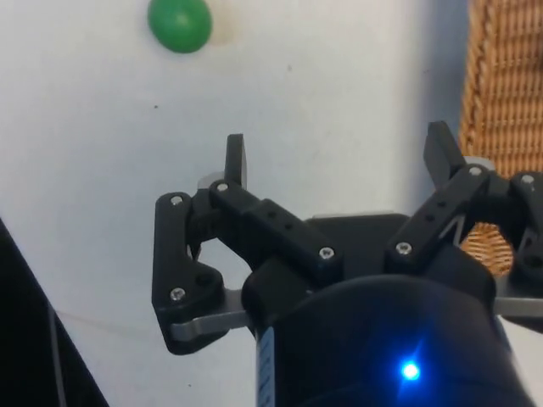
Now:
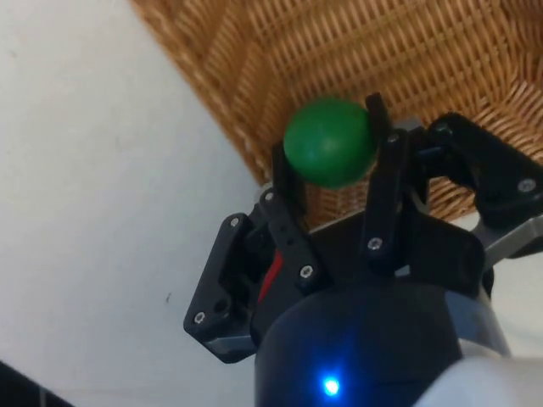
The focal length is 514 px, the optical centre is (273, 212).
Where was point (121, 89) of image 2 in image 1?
[350, 121]
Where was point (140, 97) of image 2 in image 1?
[359, 131]
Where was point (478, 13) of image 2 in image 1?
out of view
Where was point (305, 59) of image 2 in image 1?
[498, 152]
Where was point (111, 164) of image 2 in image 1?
[297, 169]
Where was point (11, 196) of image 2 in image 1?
[194, 164]
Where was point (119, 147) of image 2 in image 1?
[313, 159]
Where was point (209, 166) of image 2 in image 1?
[367, 195]
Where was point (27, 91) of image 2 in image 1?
[280, 95]
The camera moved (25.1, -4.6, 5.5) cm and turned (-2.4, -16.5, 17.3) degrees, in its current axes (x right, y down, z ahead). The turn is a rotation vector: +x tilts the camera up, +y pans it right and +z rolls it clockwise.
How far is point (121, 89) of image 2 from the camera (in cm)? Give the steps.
In image 1: (350, 121)
Lens distortion: small
With the camera's turn undone = (350, 121) rotated by (2.4, 16.5, -17.3) degrees = (474, 46)
Shift in x = 474 - 121 = 353 px
Pixels from centre = 474 - 273 = 201 px
Depth = (focal length * move right - pixels from centre * move ahead) / shift = (514 * 25.1 - 201 * 5.5) / 353 = (12901.4 - 1105.5) / 353 = 11795.9 / 353 = 33.4 cm
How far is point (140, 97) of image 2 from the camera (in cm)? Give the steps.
In image 1: (359, 131)
Lens distortion: small
With the camera's turn undone = (359, 131) rotated by (2.4, 16.5, -17.3) degrees = (487, 53)
Shift in x = 487 - 140 = 347 px
Pixels from centre = 487 - 273 = 214 px
Depth = (focal length * move right - pixels from centre * move ahead) / shift = (514 * 25.1 - 214 * 5.5) / 347 = (12901.4 - 1177) / 347 = 11724.4 / 347 = 33.8 cm
